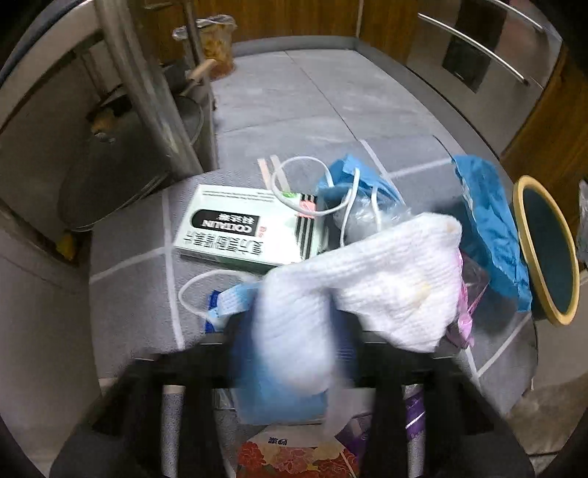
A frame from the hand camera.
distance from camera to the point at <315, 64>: 85 cm
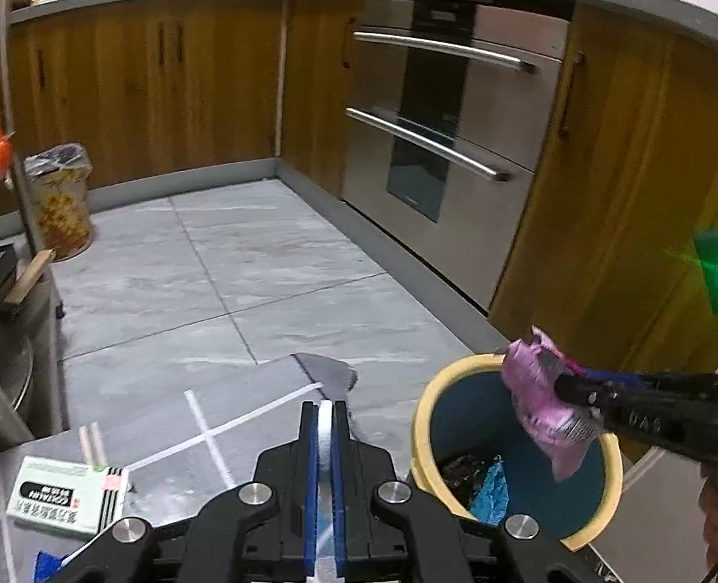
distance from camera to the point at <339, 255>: 115 cm
